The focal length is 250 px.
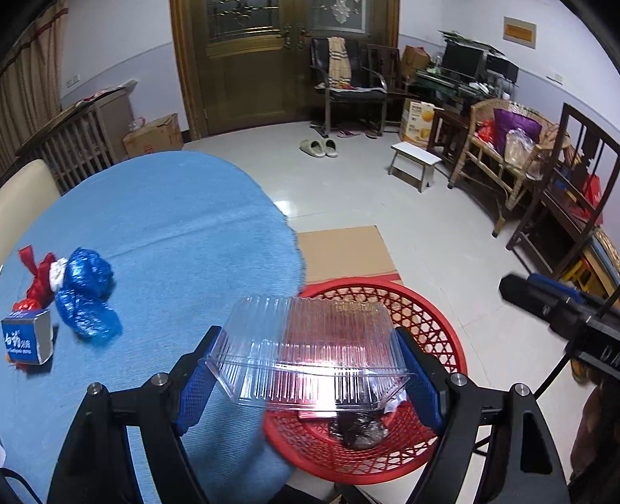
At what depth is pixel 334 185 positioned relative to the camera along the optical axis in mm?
1488

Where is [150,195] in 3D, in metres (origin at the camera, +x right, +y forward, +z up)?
(-0.288, 0.370, 0.107)

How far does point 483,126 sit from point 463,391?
1758 millimetres

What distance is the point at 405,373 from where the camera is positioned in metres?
0.082

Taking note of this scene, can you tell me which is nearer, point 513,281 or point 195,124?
point 513,281

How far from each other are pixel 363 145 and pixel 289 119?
0.958 meters

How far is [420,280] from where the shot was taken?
99.3 centimetres

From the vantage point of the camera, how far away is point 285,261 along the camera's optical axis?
271 millimetres

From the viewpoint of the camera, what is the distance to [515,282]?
107 mm

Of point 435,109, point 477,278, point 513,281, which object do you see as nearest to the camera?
point 513,281

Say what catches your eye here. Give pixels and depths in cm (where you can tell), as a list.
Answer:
- blue-clothed table (155, 229): 30.2 cm
- door (247, 50)

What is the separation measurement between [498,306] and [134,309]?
4.168ft

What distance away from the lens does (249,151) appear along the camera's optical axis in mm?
1885

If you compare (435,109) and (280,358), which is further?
(435,109)

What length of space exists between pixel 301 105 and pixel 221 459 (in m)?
2.760

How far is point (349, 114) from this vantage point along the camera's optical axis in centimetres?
236.7

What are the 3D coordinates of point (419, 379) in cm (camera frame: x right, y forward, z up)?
(4.1, 7.6, -4.7)

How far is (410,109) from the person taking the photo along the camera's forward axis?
1754 millimetres
